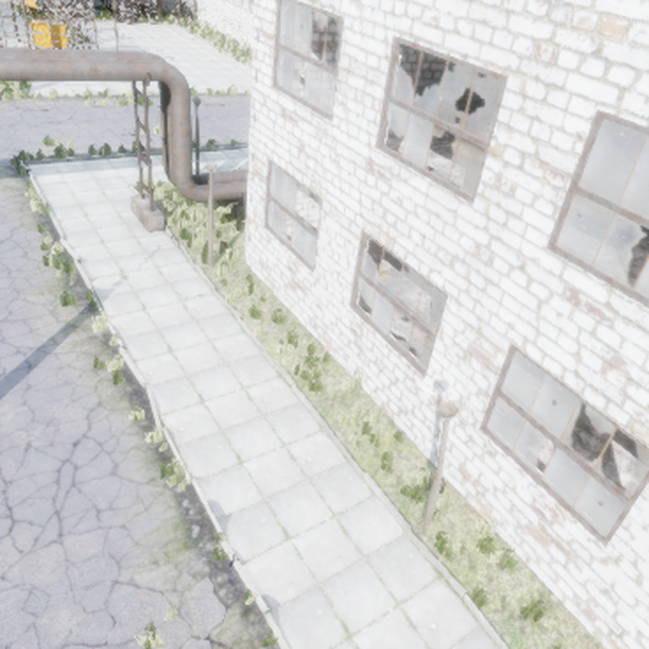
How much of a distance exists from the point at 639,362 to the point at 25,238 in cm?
1743

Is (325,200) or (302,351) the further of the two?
(302,351)

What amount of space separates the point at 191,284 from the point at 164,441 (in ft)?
19.8

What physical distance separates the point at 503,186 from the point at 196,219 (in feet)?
44.7

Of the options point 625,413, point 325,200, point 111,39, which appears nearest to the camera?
point 625,413

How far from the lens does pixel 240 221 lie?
65.0 ft

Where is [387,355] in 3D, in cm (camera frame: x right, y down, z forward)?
(147, 68, 1284)

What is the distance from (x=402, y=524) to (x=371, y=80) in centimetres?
872

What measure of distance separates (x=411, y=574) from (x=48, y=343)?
33.0ft

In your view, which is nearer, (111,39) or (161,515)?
(161,515)

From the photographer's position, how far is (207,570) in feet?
32.7

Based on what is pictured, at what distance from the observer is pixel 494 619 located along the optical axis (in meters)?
9.70

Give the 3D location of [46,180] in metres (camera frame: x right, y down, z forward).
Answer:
(-10.24, -5.40, 21.56)

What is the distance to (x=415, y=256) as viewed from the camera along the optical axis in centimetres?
1116

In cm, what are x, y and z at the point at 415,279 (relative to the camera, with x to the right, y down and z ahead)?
(298, -148, 1792)

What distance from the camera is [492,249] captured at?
30.8ft

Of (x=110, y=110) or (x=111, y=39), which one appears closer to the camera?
(x=110, y=110)

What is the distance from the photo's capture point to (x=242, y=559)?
10.2 m

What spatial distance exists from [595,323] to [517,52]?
418cm

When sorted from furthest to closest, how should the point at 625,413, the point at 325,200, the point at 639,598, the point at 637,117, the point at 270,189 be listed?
the point at 270,189
the point at 325,200
the point at 639,598
the point at 625,413
the point at 637,117

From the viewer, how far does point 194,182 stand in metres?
20.3

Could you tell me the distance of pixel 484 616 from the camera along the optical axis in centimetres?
974

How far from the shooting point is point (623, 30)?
669cm
